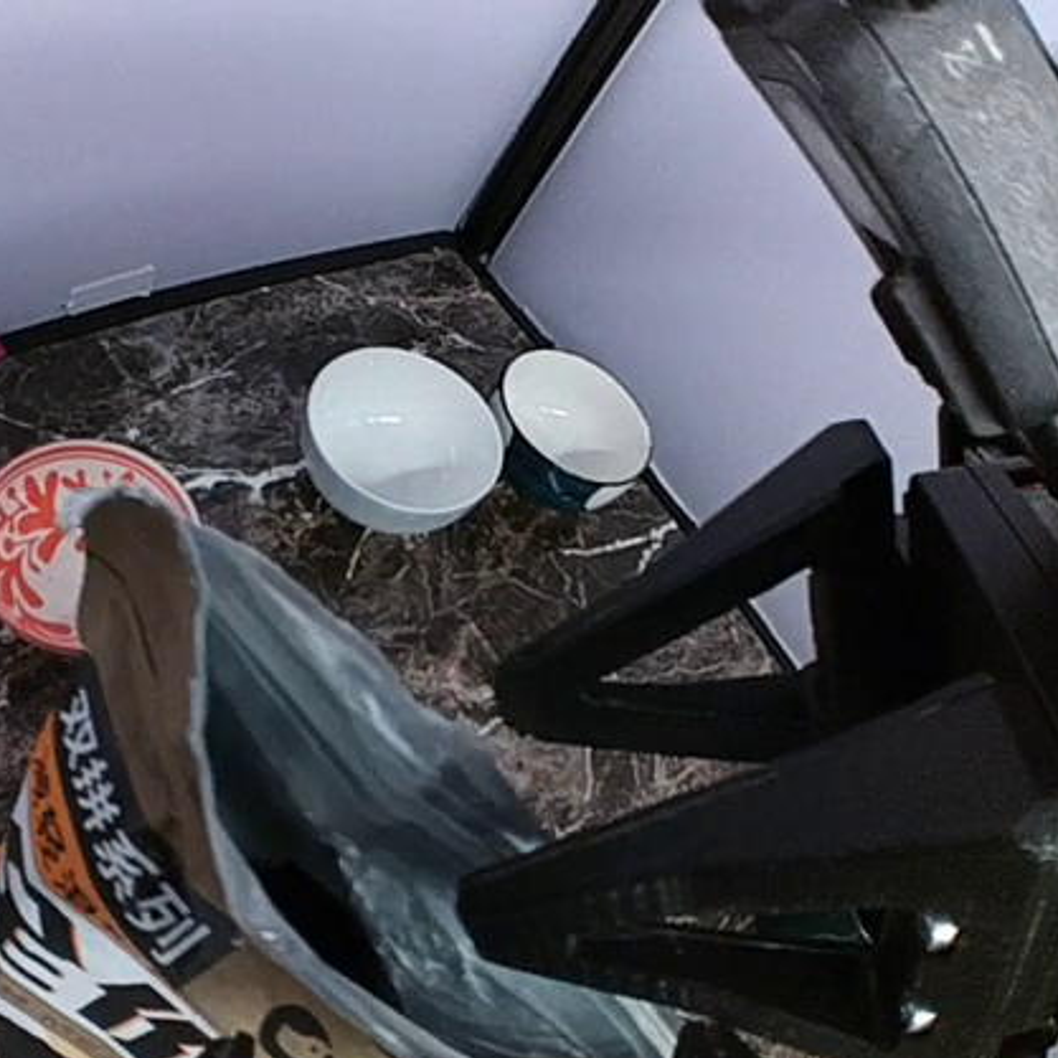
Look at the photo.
Does the plain white bowl located at <399, 437> measure wider than 1.8 inches across? Answer: Yes
Quick one: depth of the red-patterned bowl located at <26, 559>? Reply in plain English. Answer: I'd say 15.9 inches.
What's the 3D distance the plain white bowl located at <399, 437> to the red-patterned bowl located at <26, 559>? Reply in plain English. Answer: approx 9.1 inches
How far off is the plain white bowl located at <399, 437> from whoever took this picture? Reply in plain English. Answer: 20.5 inches.
